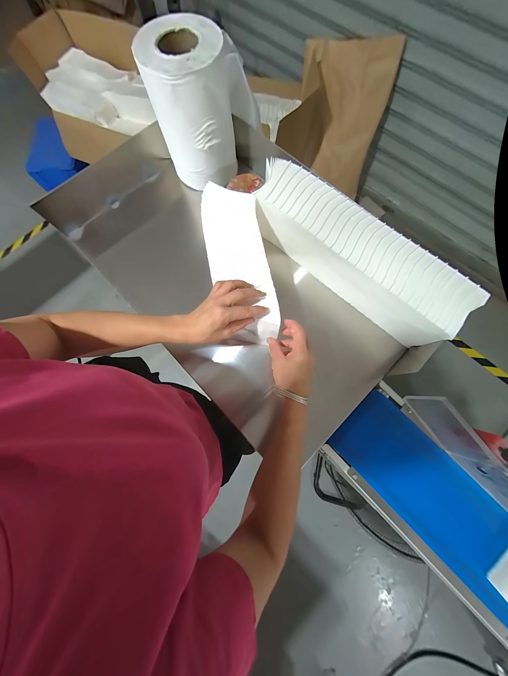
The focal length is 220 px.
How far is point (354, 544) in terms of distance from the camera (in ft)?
3.681

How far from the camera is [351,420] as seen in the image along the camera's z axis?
0.461 metres

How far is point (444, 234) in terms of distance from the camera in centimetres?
148.5

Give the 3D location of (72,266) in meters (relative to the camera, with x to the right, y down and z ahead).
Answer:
(-1.464, -0.576, 1.745)

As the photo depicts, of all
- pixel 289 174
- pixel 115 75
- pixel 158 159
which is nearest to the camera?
pixel 289 174

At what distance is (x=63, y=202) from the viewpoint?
508mm

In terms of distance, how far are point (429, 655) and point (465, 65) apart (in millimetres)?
2745

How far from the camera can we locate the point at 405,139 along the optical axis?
1.269 meters

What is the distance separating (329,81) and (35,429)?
1820 mm

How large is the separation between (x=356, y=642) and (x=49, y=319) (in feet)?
5.929

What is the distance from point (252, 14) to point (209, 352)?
215.0 centimetres

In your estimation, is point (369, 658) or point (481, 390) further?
point (481, 390)

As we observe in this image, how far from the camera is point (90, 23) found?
115.4cm

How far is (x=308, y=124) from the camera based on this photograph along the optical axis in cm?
104.9

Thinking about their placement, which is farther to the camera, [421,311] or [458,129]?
[458,129]

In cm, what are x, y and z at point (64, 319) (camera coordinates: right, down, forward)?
(-28.7, -2.8, 32.7)

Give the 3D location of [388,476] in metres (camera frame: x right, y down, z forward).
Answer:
(0.273, 0.282, 0.440)

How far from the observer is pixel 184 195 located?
2.099 ft

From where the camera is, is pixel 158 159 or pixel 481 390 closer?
pixel 158 159

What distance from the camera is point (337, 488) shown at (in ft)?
3.986

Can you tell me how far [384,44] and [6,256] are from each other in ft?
8.665

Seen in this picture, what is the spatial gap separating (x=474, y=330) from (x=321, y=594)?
1683 mm

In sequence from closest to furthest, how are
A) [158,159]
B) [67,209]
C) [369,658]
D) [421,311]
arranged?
[421,311]
[67,209]
[158,159]
[369,658]
